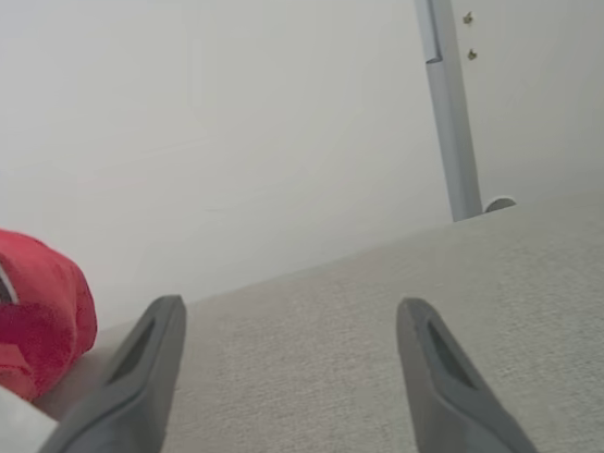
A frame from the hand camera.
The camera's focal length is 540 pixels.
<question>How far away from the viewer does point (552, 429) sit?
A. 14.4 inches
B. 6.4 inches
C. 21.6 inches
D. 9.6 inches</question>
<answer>D.</answer>
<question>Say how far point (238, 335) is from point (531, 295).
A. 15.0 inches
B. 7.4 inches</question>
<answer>B.</answer>
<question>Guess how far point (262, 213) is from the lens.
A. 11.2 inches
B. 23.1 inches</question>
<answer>B.</answer>
